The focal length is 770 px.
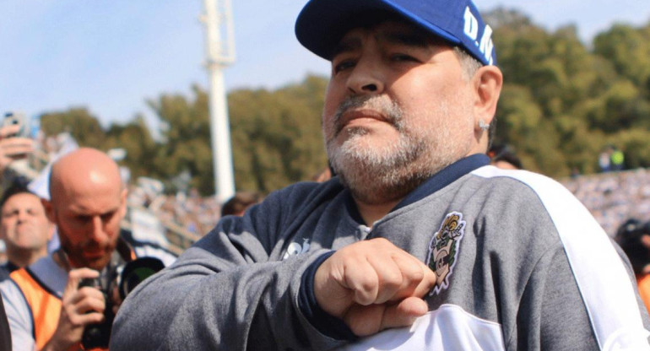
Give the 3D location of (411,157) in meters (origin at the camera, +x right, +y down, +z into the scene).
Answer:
(0.19, -0.04, 1.72)

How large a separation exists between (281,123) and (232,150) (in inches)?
160

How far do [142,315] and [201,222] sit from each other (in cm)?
2554

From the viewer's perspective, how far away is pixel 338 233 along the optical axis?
1.76m

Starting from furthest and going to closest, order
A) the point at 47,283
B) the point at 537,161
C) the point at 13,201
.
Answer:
the point at 537,161, the point at 13,201, the point at 47,283

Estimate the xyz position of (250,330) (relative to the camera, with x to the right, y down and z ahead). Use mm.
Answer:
(-144, 298, 1478)

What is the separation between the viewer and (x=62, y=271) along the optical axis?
9.45 ft

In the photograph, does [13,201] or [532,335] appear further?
[13,201]

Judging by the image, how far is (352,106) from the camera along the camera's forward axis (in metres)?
1.78

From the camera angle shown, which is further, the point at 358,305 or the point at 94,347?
the point at 94,347

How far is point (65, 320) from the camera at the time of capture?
2.37m

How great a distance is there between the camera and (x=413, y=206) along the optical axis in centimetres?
161

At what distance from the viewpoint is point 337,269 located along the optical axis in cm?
136

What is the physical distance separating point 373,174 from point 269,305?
0.45 meters

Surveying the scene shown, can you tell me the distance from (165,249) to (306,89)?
220 ft

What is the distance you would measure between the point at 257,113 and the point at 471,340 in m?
54.3

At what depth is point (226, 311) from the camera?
1484 millimetres

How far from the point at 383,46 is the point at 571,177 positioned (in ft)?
168

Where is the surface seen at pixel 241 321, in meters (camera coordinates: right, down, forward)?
(-0.16, 0.28, 1.45)

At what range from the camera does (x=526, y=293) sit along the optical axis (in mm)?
1362

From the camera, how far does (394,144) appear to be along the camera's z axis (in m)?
1.72

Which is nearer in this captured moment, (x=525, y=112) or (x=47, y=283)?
(x=47, y=283)

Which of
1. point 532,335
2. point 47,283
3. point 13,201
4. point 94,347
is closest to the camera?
point 532,335
